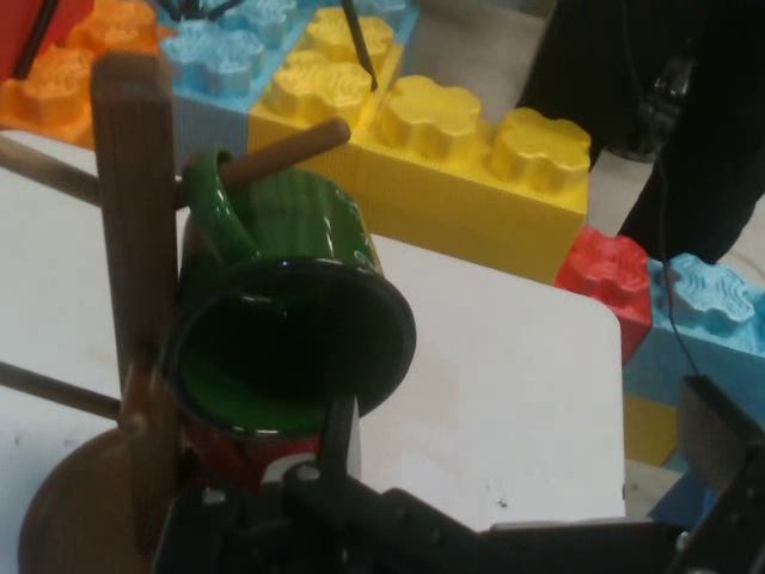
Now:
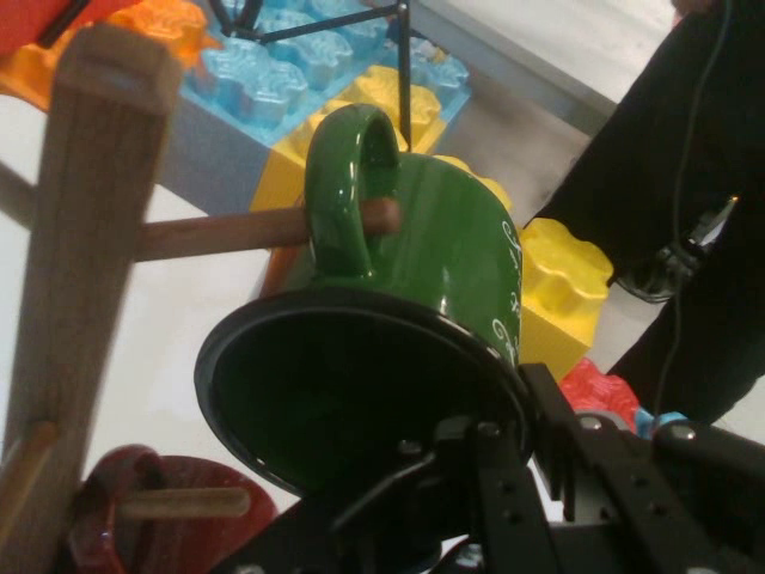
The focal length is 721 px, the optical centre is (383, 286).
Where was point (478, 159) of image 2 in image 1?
[445, 71]
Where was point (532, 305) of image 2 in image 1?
[523, 191]
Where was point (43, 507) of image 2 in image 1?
[160, 419]
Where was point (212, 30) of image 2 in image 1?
[162, 20]
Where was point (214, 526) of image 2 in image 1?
hidden
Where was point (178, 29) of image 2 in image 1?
[132, 29]
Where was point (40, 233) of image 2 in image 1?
[108, 207]
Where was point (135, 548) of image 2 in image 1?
[235, 440]
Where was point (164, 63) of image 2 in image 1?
[157, 65]
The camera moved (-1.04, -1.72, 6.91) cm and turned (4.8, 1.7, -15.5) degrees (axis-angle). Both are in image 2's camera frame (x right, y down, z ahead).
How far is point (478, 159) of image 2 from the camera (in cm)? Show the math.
Match in image 1: (445, 71)
Lens distortion: small
With the camera's turn undone = (445, 71) rotated by (-4.8, -1.7, 15.5) degrees = (469, 156)
Shift in x = 469 − 478 = -9 px, too small to triangulate
Depth by eye ≈ 216.1 cm
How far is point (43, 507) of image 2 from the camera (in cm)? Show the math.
Match in image 1: (160, 419)
Lens distortion: small
With the camera's turn undone = (160, 419) rotated by (-4.8, -1.7, 15.5) degrees = (96, 414)
Shift in y = 414 − 507 = -93 px
Pixels from centre = 414 − 286 = 128 px
Depth = (focal length × move down − pixels from centre × move ahead) ÷ shift = (721 × (-1.72) − 128 × 6.91) ÷ (-93) = (-1240.12 − 884.48) ÷ (-93) = -2124.6 ÷ (-93) = 22.8 cm
